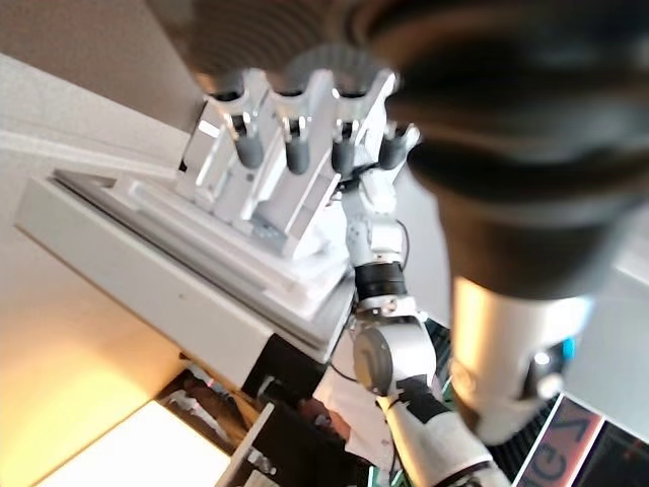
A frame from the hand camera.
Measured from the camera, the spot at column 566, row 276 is 6.9 cm away.
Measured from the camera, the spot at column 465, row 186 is 6.4 cm away.
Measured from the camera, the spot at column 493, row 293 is 8.0 cm away.
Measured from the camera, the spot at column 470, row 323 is 9.3 cm away.
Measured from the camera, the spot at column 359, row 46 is 6.4 cm away.
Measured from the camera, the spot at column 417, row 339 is 34.1 cm away.
